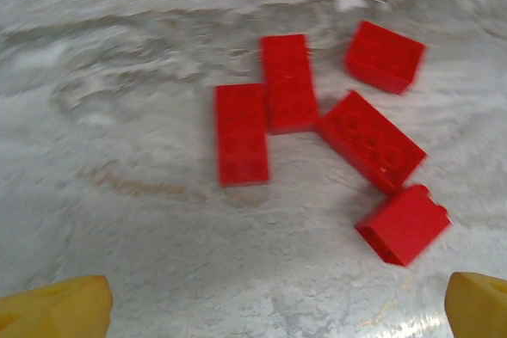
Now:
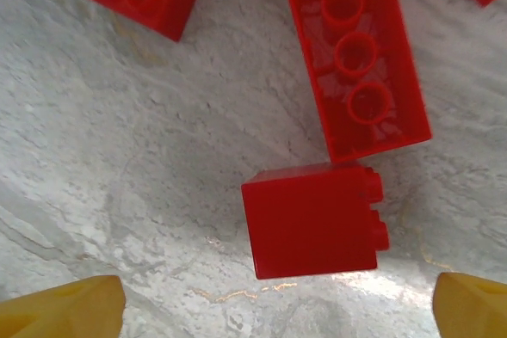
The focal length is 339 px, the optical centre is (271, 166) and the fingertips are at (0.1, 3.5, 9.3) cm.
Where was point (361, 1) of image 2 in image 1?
[360, 117]
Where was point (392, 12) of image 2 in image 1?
[376, 115]
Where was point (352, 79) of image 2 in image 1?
[377, 150]
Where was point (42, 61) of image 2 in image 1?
[188, 240]
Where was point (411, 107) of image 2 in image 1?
[409, 148]
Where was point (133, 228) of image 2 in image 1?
[300, 310]
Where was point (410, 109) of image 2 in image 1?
[408, 149]
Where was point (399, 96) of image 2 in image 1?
[402, 146]
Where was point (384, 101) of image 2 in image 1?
[397, 151]
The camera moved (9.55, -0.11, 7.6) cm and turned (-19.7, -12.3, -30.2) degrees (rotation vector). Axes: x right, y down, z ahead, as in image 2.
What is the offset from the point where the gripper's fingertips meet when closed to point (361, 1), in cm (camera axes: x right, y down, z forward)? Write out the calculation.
In image 1: (360, 117)
Lens distortion: small
With the camera's turn undone = (360, 117) rotated by (19.7, 12.3, 30.2) degrees = (503, 67)
Shift in x = 503 - 361 = 142 px
Pixels from centre = 503 - 271 = 232 px
Depth = (focal length * move right - pixels from centre * move ahead) / shift = (339 * 9.55 - 232 * 7.6) / 142 = (3237.45 - 1763.2) / 142 = 1474.25 / 142 = 10.4 cm
Right of the camera = (x - centre x) * depth / focal length = (361 - 271) * 10.4 / 339 = 2.8 cm
Down from the camera = (y - centre y) * depth / focal length = (1 - 166) * 10.4 / 339 = -5.1 cm
Offset = (right, down, depth) - fingertips = (2.8, -5.1, 10.4) - (0.1, 3.5, 9.3) = (2.7, -8.6, 1.1) cm
Between the fingers? no
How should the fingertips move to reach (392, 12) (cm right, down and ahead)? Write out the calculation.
In image 1: (376, 115)
Lens distortion: small
With the camera's turn undone = (376, 115) rotated by (19.7, 12.3, 30.2) degrees = (523, 75)
Shift in x = 523 - 392 = 131 px
Pixels from centre = 523 - 271 = 252 px
Depth = (focal length * move right - pixels from centre * move ahead) / shift = (339 * 9.55 - 252 * 7.6) / 131 = (3237.45 - 1915.2) / 131 = 1322.25 / 131 = 10.1 cm
Right of the camera = (x - centre x) * depth / focal length = (392 - 271) * 10.1 / 339 = 3.6 cm
Down from the camera = (y - centre y) * depth / focal length = (12 - 166) * 10.1 / 339 = -4.6 cm
Offset = (right, down, depth) - fingertips = (3.6, -4.6, 10.1) - (0.1, 3.5, 9.3) = (3.5, -8.1, 0.8) cm
Between the fingers? no
